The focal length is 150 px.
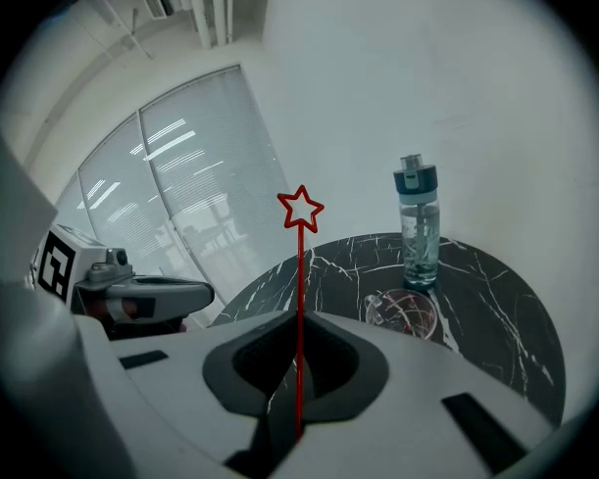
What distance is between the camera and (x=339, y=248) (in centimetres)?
55.1

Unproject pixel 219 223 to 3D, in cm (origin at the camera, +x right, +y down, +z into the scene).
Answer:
(-71.5, -13.8, 122.0)

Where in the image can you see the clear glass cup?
(403, 311)

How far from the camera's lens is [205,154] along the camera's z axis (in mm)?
1034

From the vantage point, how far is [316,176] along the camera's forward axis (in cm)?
95.3

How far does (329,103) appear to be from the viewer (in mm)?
575

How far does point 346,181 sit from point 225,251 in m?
1.166

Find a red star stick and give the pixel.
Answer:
[300,282]

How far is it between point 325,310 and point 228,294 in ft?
4.628

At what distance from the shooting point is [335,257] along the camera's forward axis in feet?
1.660

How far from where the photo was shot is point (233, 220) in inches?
48.91

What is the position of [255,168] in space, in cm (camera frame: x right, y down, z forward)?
(-37.9, -60.3, 116.8)

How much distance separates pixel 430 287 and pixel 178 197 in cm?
164.2

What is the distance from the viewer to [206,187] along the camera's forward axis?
1113mm

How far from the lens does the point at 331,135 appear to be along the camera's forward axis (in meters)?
0.678

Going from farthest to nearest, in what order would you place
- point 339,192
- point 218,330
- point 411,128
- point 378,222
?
point 339,192
point 378,222
point 411,128
point 218,330

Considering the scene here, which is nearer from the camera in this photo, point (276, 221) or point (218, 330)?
point (218, 330)

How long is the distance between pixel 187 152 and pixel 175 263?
3.401ft

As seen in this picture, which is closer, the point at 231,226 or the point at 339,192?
the point at 339,192
